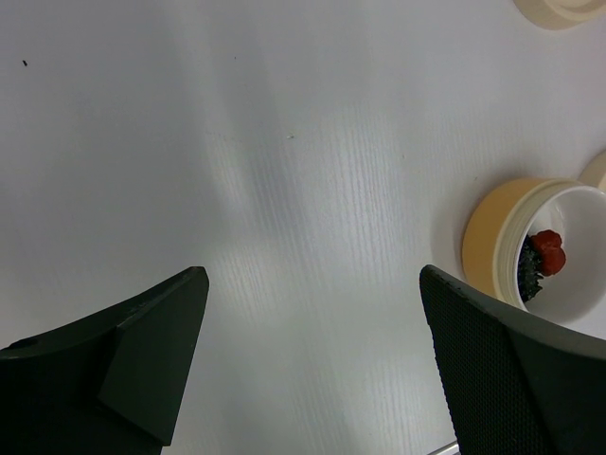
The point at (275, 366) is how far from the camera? 10.6 in
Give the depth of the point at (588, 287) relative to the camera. 11.7 in
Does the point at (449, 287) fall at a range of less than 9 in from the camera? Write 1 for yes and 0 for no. 1
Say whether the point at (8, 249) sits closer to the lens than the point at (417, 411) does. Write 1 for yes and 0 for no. 1
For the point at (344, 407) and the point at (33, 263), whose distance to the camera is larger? the point at (344, 407)
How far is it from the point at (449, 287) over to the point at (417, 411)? 9.9 in
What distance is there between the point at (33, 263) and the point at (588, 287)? 15.6 in
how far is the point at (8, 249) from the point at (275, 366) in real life 7.1 in
